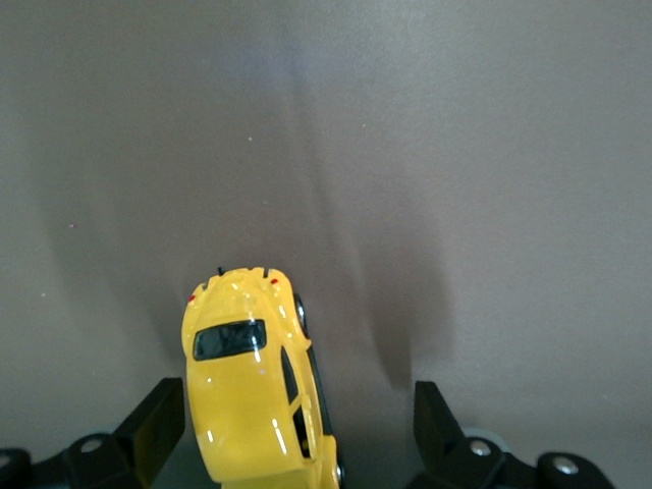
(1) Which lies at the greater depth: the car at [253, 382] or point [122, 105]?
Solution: point [122, 105]
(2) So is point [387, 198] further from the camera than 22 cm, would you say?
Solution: no
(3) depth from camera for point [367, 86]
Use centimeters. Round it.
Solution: 15 cm
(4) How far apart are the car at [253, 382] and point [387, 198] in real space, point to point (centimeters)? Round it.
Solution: 8 cm
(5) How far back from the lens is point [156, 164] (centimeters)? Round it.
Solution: 16 cm
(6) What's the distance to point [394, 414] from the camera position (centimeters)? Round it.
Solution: 16 cm
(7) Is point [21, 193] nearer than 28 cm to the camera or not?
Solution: yes
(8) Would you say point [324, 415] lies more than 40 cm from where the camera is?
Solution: no
